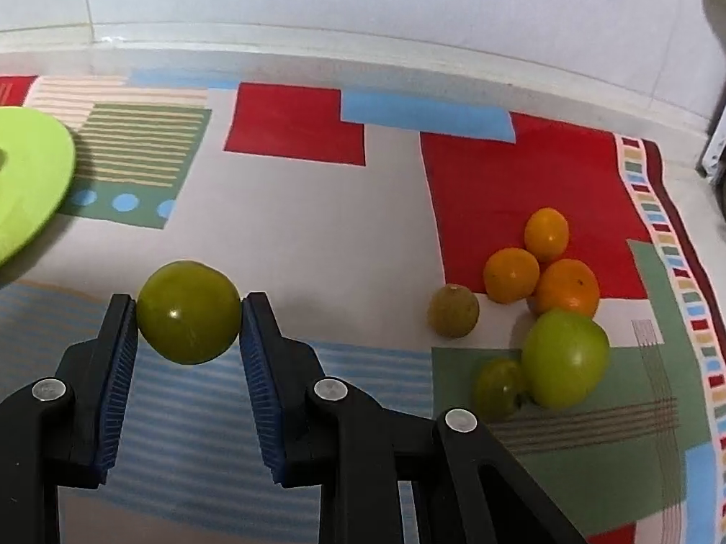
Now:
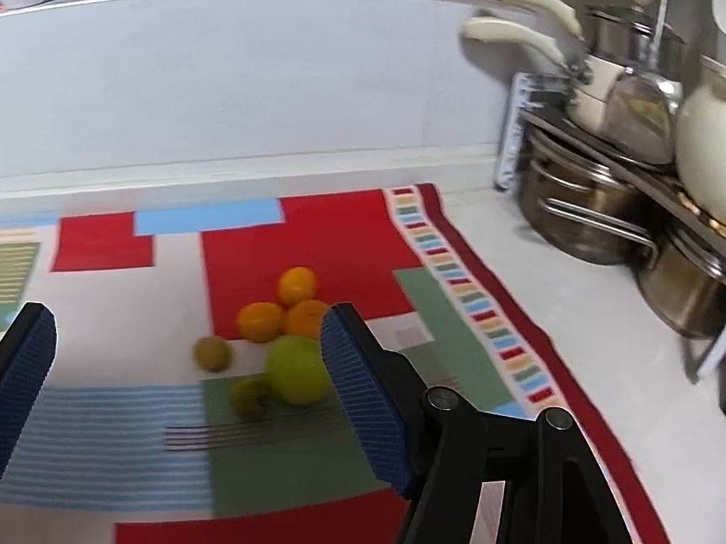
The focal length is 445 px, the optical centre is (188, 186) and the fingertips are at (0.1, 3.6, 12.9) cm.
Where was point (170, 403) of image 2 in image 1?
[389, 376]
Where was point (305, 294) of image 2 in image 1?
[558, 248]
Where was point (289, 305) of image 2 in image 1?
[545, 260]
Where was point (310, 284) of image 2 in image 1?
[564, 236]
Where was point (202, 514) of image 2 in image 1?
out of view
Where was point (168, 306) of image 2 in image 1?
[385, 226]
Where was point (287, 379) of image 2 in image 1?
[551, 367]
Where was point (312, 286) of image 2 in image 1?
[564, 239]
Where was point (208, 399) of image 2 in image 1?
[437, 378]
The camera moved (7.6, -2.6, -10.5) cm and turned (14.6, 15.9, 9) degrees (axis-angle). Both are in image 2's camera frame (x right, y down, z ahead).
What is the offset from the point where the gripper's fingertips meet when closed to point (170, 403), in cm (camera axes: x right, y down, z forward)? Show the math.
Same point in image 1: (389, 376)
Lens distortion: too large to triangulate
Depth by eye ~ 28.1 cm
Right of the camera ~ -1.2 cm
Down from the camera ~ 15.0 cm
From the fingertips = (right, down, depth) - fingertips = (-1.2, 15.0, 28.1) - (0.1, 3.6, 12.9) = (-1.3, 11.4, 15.2) cm
Would the fingertips close on that exact spot? no
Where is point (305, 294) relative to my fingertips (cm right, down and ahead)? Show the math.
Same point in image 1: (558, 248)
Lens distortion: too large to triangulate
Depth by eye ~ 34.8 cm
Right of the camera ~ 9.6 cm
Down from the camera ~ 8.8 cm
From the fingertips = (right, down, depth) - fingertips = (9.6, 8.8, 34.8) - (0.1, 3.6, 12.9) = (9.5, 5.2, 21.9) cm
Would the fingertips close on that exact spot? no
